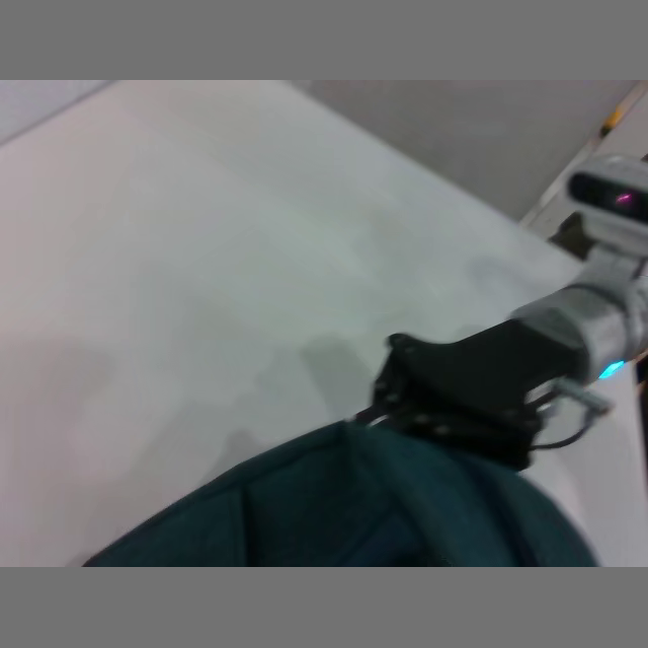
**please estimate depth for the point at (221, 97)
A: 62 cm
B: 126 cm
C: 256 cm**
A

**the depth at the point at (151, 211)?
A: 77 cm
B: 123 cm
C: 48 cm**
C

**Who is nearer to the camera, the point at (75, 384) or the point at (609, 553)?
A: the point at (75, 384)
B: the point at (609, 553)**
A

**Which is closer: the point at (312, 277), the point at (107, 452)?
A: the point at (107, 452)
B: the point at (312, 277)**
A

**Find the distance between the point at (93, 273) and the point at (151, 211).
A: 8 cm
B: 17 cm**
A

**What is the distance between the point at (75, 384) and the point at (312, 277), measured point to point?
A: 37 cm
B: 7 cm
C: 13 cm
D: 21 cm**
D

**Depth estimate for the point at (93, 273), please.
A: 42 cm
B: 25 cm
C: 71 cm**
A

